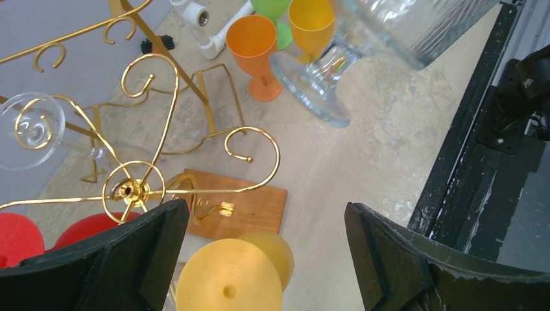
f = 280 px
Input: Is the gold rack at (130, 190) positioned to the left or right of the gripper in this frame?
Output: left
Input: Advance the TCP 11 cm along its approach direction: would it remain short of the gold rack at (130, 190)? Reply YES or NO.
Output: NO
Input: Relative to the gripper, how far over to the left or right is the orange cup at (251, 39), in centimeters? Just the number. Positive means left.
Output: 4.0
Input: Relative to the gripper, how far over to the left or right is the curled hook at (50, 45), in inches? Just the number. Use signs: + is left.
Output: 8.8
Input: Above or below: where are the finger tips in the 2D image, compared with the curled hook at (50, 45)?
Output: below
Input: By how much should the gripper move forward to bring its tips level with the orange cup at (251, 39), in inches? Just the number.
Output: 15.9
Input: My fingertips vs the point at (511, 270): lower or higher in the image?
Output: higher
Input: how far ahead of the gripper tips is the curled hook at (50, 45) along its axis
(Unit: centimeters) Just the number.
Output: 19.2
